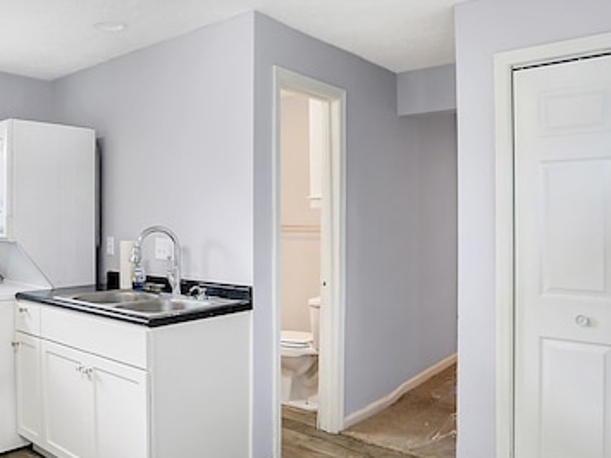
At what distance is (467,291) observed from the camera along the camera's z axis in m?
2.76

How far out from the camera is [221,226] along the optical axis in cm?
285

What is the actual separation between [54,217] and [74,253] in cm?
26

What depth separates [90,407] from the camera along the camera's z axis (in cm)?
252

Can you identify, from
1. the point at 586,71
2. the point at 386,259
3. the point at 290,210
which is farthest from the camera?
the point at 290,210

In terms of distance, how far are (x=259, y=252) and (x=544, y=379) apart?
1402 millimetres

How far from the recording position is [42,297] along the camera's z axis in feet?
9.39

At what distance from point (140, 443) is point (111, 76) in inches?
90.0

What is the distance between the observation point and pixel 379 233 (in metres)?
3.89

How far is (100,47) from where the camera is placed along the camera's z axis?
324 cm

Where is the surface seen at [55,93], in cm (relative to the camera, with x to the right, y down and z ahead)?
(-183, -99, 397)

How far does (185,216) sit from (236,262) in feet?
1.51

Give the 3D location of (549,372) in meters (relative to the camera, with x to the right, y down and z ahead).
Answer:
(1.06, 0.63, 2.58)

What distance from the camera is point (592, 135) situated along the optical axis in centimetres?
247

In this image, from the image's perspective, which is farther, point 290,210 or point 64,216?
point 290,210

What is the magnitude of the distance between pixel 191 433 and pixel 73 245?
1524 millimetres

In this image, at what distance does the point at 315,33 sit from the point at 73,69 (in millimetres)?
1722

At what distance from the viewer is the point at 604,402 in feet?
8.07

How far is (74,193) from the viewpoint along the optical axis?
11.0ft

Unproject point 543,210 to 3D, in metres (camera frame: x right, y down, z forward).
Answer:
(1.03, -0.08, 2.58)

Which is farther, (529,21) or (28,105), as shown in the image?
(28,105)

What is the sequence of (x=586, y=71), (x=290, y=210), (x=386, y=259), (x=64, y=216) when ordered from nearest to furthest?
(x=586, y=71) → (x=64, y=216) → (x=386, y=259) → (x=290, y=210)

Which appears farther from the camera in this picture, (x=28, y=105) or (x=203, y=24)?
(x=28, y=105)
